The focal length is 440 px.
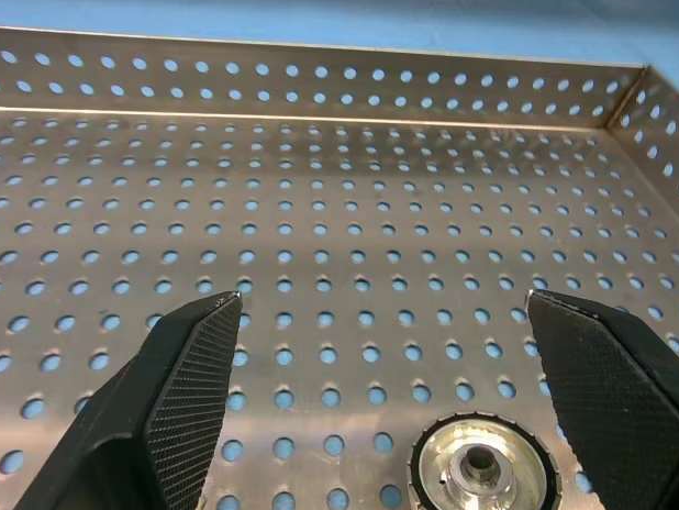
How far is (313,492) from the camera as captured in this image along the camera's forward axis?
139 millimetres

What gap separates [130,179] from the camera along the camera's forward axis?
0.223 m

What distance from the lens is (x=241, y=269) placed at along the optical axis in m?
0.194

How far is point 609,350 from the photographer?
0.073 metres

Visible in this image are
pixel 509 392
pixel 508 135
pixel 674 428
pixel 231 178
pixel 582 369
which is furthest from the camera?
pixel 508 135

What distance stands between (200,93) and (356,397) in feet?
0.636

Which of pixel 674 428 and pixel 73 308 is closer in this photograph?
pixel 674 428

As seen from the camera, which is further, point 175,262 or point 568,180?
point 568,180

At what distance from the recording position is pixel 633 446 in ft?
0.220

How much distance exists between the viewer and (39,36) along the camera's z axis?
223mm

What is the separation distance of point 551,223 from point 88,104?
10.65 inches

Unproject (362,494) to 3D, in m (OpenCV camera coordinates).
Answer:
(0.007, 0.078, 0.140)

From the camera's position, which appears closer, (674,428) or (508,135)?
(674,428)

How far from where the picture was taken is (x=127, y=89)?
246mm

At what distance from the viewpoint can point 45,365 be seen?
0.157 metres

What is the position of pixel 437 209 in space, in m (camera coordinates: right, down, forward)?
(0.052, -0.024, 0.233)

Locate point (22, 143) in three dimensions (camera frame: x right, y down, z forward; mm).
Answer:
(-174, -61, 234)

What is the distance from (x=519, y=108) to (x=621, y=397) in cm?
24.9

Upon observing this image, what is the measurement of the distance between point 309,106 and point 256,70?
3.7 cm

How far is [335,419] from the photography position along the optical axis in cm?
15.5

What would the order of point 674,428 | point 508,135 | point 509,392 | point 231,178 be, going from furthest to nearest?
point 508,135
point 231,178
point 509,392
point 674,428

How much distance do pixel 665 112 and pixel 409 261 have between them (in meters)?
0.186

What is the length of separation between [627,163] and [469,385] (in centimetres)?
20.3
